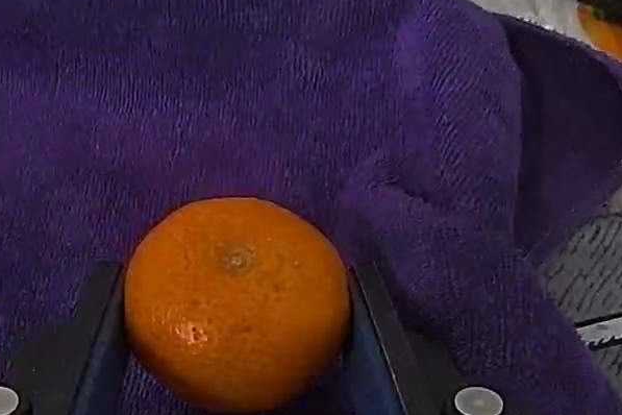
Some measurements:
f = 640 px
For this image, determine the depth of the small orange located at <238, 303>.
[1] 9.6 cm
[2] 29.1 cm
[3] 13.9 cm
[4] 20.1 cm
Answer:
[1] 9.6 cm
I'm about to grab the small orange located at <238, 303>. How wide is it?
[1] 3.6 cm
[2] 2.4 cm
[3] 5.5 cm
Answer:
[1] 3.6 cm
